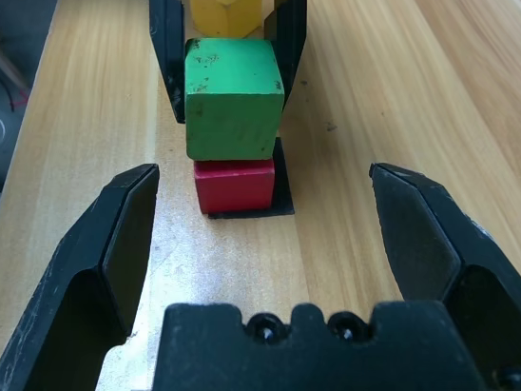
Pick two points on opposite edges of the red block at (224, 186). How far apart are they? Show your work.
Actual span ≈ 3.9 cm
Endpoints: (196, 187), (274, 185)
Span in pixels = √((274 − 196)² + (187 − 185)²) = 78 px
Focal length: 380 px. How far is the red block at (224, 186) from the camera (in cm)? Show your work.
Depth = focal length × actual span / span in pixels = 380 × 3.9 / 78 = 19.0 cm
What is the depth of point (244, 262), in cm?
19.4
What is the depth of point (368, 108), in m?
0.250
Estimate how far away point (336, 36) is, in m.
0.292
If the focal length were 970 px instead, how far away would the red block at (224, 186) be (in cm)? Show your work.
Depth = focal length × actual span / span in pixels = 970 × 3.9 / 78 = 48.5 cm
